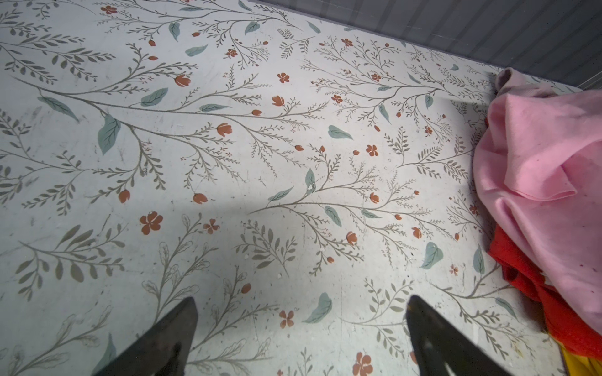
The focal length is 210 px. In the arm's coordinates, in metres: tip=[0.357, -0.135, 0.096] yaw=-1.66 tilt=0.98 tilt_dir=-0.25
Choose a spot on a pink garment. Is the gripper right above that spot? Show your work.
Pink garment: at (538, 153)
Spot straight below the gripper: (275, 310)
Error right in the image ≈ 0.267 m
Error up in the image ≈ 0.135 m
Image right, in the arm's axes = (cos(yaw), sin(yaw)) = (cos(-1.66), sin(-1.66)) = (-0.089, -0.996)
Image up, in the arm's axes = (-sin(yaw), cos(yaw)) = (0.996, -0.089)
Move = error right · image right + error up · image up = 0.267 · (-0.089, -0.996) + 0.135 · (0.996, -0.089) = (0.111, -0.278) m
Goal = tip + move = (0.357, -0.135) + (0.111, -0.278) = (0.468, -0.413) m
Distance to move = √(0.111² + (-0.278)²) = 0.299 m
Lined up (within 0.02 m)? 0.299 ≥ 0.02, so no
